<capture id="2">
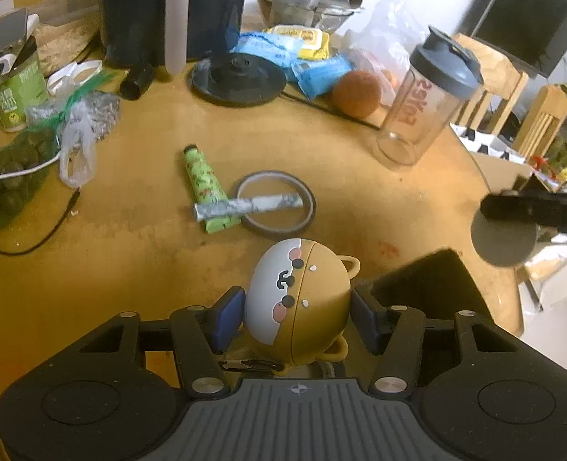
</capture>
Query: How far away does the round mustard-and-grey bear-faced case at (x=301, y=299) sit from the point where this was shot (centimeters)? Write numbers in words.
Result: eleven centimetres
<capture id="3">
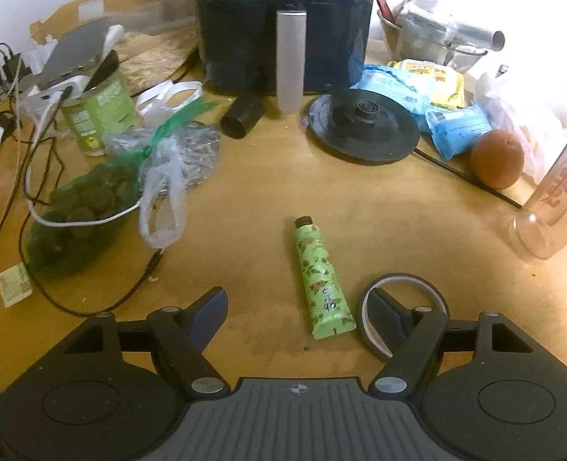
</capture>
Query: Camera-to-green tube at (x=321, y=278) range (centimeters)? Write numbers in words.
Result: eighteen centimetres
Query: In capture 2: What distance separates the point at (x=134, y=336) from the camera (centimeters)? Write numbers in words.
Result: seven centimetres
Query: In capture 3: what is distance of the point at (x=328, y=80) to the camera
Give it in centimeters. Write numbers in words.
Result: thirty centimetres
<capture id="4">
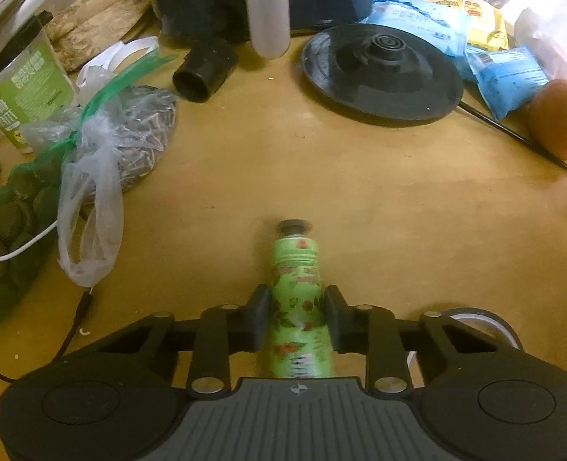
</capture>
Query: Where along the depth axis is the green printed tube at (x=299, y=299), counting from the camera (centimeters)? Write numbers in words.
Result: twelve centimetres
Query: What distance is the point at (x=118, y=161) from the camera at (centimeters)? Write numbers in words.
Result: fifteen centimetres
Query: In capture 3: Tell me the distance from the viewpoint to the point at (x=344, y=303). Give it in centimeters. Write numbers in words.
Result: seventeen centimetres
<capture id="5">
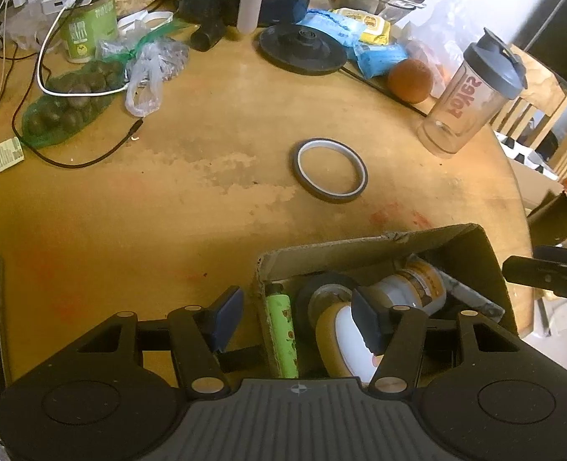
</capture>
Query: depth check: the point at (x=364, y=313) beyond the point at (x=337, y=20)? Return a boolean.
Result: false
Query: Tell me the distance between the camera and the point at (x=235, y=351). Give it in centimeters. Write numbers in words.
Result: seventeen centimetres
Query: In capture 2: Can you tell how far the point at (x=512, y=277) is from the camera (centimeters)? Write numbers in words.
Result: twenty-seven centimetres
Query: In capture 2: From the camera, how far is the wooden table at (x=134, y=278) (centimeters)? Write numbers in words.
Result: eighteen centimetres
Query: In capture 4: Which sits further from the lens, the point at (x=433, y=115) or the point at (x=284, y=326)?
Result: the point at (x=433, y=115)
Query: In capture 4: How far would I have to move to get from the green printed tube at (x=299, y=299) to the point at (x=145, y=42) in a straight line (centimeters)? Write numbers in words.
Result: thirty-seven centimetres
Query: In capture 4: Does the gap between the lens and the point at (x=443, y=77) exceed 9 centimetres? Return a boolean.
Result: true
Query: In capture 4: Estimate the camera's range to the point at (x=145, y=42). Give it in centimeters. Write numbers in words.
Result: twenty-four centimetres
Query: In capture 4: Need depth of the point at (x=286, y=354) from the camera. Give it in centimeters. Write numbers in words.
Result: eleven centimetres
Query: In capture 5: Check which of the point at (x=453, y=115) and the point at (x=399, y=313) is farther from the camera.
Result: the point at (x=453, y=115)
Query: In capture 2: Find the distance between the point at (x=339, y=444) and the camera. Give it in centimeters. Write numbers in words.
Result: four centimetres
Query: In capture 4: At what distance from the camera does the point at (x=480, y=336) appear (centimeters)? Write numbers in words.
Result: seven centimetres
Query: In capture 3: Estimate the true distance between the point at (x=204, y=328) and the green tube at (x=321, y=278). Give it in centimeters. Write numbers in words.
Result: ten centimetres
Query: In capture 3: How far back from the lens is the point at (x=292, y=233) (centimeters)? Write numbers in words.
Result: twenty-one centimetres
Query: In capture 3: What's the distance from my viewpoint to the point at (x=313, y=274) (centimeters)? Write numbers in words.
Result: eighteen centimetres
